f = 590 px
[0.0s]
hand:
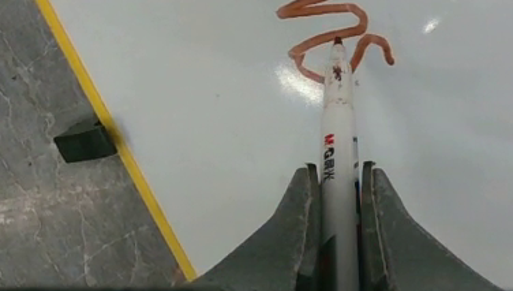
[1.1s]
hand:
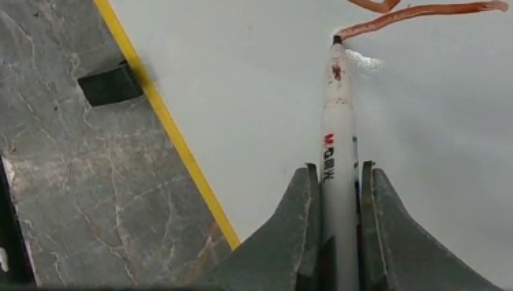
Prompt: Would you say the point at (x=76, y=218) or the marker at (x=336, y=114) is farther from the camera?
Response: the point at (x=76, y=218)

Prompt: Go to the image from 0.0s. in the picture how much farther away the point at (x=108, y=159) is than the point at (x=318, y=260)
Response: 8 inches

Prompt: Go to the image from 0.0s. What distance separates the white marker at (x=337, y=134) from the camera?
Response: 6 inches

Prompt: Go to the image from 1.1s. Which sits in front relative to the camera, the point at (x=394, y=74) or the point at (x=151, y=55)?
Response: the point at (x=394, y=74)

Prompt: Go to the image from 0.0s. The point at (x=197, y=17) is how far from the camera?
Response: 9 inches

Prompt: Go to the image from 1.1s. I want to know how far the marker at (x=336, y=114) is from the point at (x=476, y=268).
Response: 3 inches

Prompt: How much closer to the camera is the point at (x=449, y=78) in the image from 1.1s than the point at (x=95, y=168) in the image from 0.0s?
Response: 5 inches

